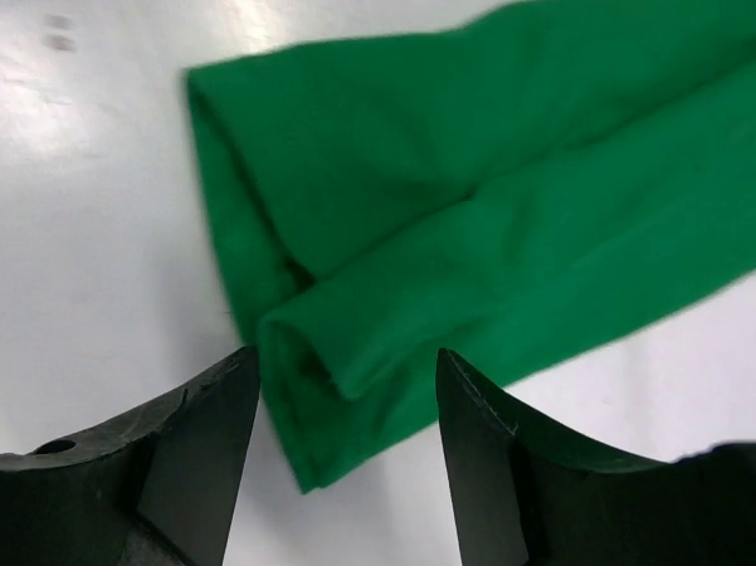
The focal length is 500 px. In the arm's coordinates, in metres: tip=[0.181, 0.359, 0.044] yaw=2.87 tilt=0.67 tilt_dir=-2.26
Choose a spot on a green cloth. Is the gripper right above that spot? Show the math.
Green cloth: at (506, 189)
Going straight down, the gripper lands at: (338, 350)
Gap right in the picture: about 0.065 m
Gap up in the picture: about 0.048 m
Picture right, in the arm's axes = (cos(yaw), sin(yaw)) = (cos(2.87), sin(2.87)) = (-0.963, 0.268)
Picture up, in the arm's axes = (-sin(yaw), cos(yaw)) = (-0.268, -0.963)
Move = gap right * picture right + gap up * picture up = 0.065 * (-0.963, 0.268) + 0.048 * (-0.268, -0.963) = (-0.075, -0.029) m
Goal = tip + move = (0.181, 0.359) + (-0.075, -0.029) = (0.106, 0.330) m
Length of the move = sqrt((-0.075)^2 + (-0.029)^2) = 0.080 m
Lined up (within 0.02 m)? 0.080 >= 0.02, so no
